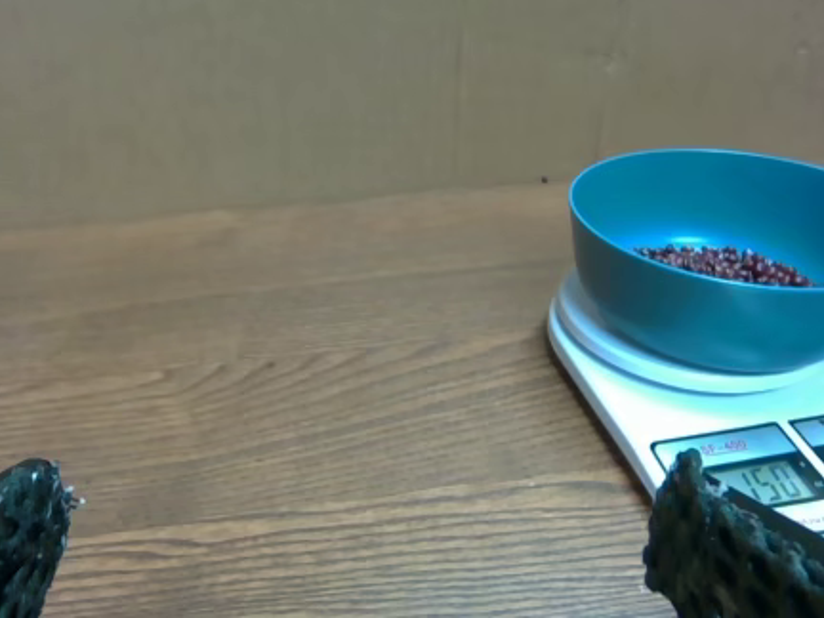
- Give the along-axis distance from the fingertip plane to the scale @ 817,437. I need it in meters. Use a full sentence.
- Measured along the approach axis, the fingertips are short of the scale @ 817,437 by 0.160 m.
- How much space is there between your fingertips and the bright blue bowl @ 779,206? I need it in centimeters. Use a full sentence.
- The gap between the jaw tips and the bright blue bowl @ 779,206 is about 38.7 cm.
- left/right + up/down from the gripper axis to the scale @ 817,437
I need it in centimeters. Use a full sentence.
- The in-plane displacement from the gripper axis to the scale @ 817,437 amounts to 21.5 cm to the right and 12.6 cm down.
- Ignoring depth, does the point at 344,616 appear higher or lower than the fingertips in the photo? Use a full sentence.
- In the photo, the point at 344,616 appears lower than the fingertips.
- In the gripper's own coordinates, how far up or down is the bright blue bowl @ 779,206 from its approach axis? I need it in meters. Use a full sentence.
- The up/down move of the end effector in its own frame that lines it up with the bright blue bowl @ 779,206 is 0.056 m down.
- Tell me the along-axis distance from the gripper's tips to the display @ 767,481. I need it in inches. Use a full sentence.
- Measured along the approach axis, the fingertips are short of the display @ 767,481 by 5.4 in.
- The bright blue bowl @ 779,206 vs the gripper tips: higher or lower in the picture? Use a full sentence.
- The bright blue bowl @ 779,206 is higher in the picture.
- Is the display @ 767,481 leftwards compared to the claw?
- No
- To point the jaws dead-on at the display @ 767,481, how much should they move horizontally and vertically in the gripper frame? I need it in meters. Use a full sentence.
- The alignment correction needed for the display @ 767,481 in gripper coordinates is 0.180 m to the right and 0.132 m down.
